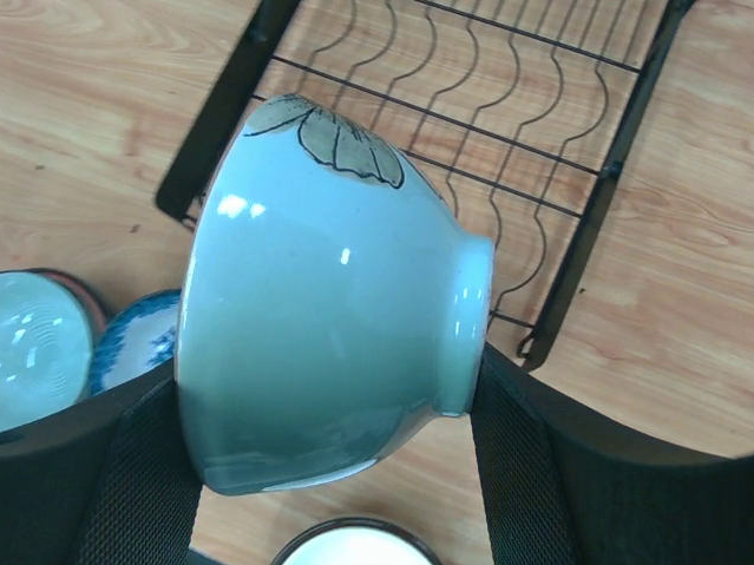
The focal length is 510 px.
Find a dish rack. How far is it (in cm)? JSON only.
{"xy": [499, 85], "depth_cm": 41.9}
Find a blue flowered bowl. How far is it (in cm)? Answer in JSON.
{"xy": [135, 348], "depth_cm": 33.2}
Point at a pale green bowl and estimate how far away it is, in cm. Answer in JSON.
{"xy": [10, 336], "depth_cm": 35.7}
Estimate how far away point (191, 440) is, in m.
0.110
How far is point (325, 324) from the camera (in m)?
0.106
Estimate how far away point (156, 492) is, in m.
0.099
